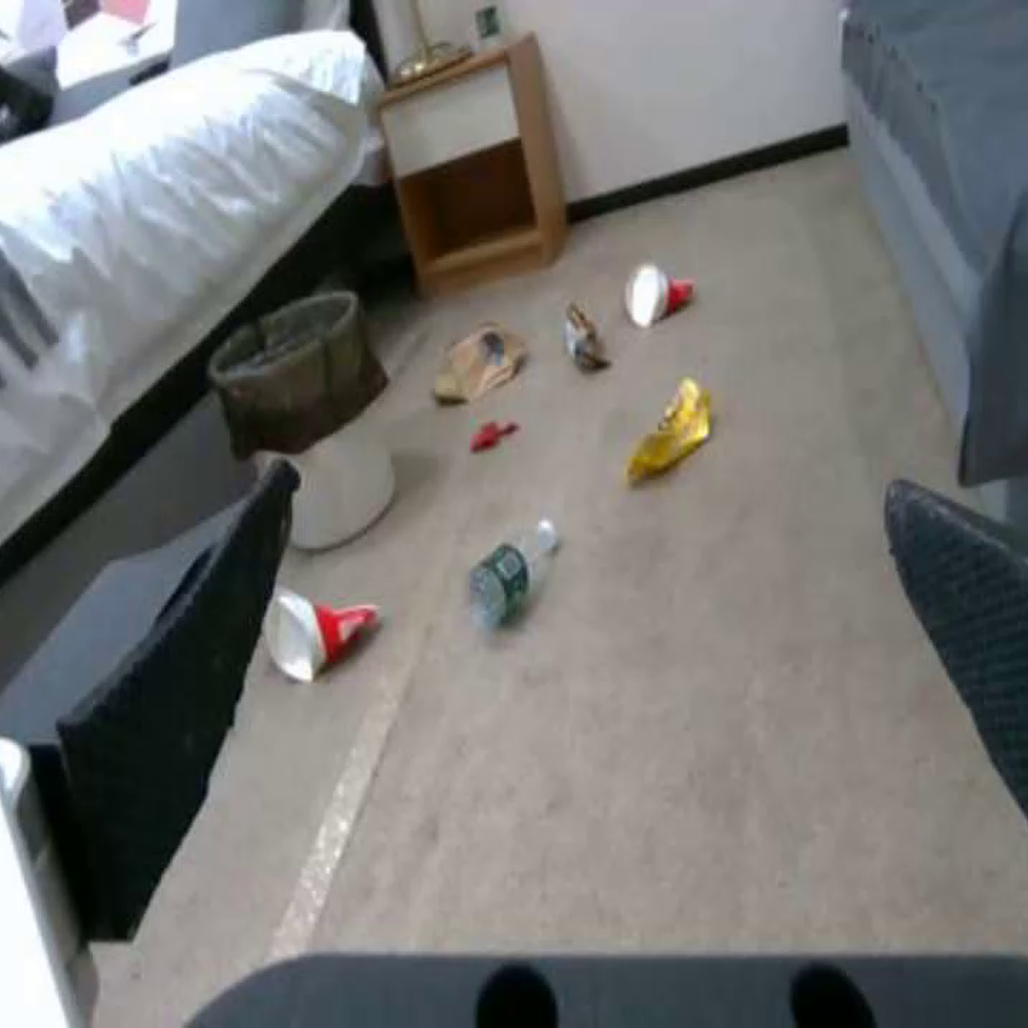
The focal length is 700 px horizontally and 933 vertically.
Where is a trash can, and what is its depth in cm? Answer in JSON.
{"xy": [297, 373], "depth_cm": 103.3}
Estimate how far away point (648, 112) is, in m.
2.011
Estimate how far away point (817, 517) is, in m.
0.872
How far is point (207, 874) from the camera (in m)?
0.740
